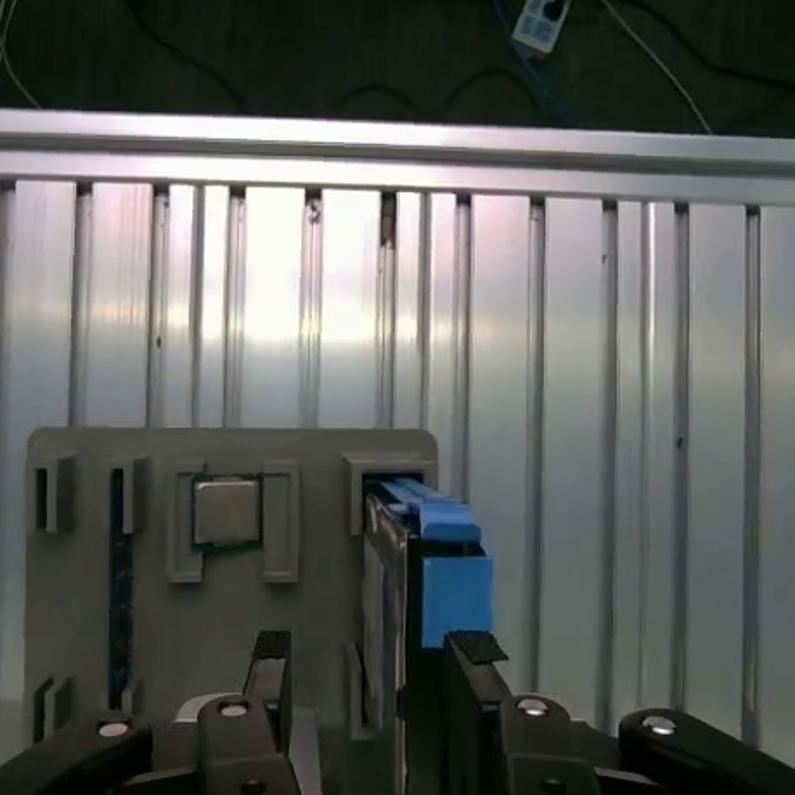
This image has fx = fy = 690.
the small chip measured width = 1.3 inches
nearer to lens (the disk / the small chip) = The disk
